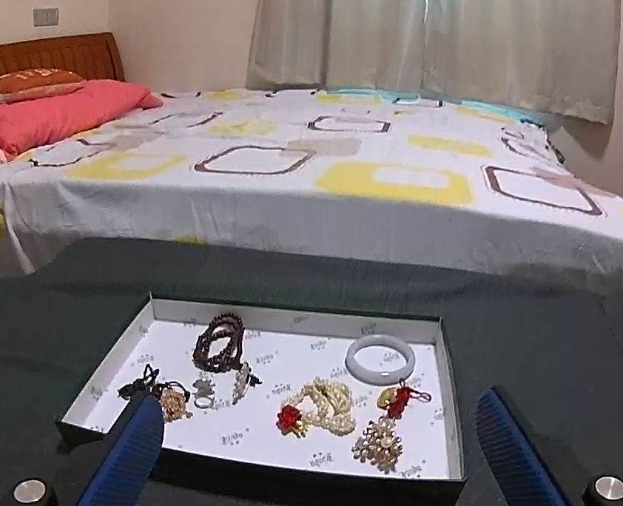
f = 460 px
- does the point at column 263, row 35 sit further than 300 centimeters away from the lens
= no
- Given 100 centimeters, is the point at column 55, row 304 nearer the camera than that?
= yes
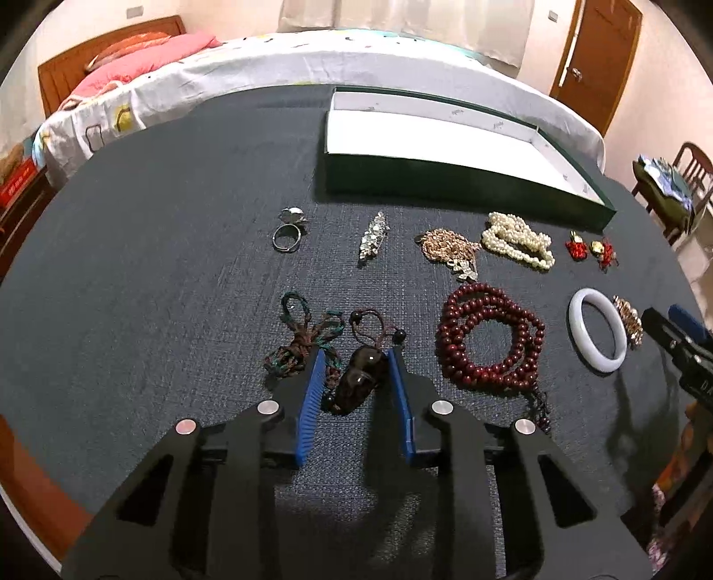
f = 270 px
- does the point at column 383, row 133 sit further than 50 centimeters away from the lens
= no
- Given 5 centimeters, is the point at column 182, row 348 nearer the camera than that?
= no
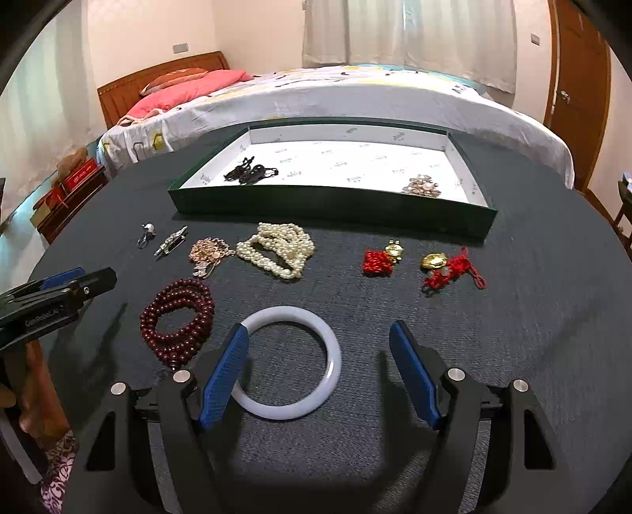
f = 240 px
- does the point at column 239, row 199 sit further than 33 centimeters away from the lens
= no
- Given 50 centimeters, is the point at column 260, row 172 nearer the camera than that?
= yes
